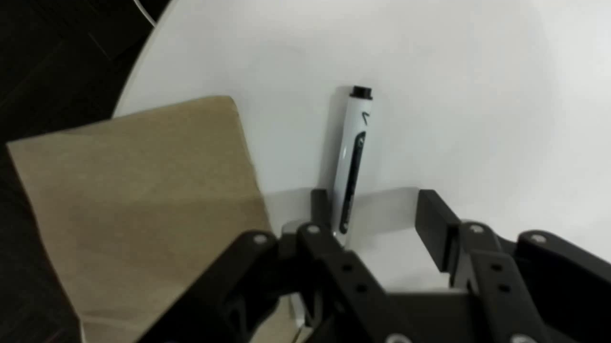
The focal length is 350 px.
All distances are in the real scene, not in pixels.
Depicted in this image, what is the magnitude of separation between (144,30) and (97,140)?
713 millimetres

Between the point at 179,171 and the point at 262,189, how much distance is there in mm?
38

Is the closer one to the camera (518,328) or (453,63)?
(518,328)

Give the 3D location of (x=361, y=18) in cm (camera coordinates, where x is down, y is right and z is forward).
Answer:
(-6.5, 2.4, 14.8)

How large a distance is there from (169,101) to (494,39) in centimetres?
14.4

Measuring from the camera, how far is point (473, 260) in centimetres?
9.9

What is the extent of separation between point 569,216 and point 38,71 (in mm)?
952

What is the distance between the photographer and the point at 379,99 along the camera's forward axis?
6.21 inches

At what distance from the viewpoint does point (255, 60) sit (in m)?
0.148

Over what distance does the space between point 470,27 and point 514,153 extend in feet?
0.209

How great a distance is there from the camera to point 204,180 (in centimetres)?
15.7

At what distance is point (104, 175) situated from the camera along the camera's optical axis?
15.1 cm

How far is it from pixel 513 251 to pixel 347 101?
0.287 feet

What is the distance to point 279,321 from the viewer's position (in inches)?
7.19

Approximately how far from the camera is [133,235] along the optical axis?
158 millimetres

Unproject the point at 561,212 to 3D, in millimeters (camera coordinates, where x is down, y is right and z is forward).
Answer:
(21, 131, 179)

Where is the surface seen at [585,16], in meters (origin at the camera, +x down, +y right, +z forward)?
(-0.069, 0.124, 0.155)

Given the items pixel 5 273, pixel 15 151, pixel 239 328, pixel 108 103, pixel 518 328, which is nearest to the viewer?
pixel 518 328

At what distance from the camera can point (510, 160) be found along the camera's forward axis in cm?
17.0

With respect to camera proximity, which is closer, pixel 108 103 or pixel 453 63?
pixel 453 63

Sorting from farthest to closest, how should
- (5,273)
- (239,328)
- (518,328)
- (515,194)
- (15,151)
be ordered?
(5,273) → (515,194) → (15,151) → (239,328) → (518,328)

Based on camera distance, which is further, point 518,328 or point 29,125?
point 29,125

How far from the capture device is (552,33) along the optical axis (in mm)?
156
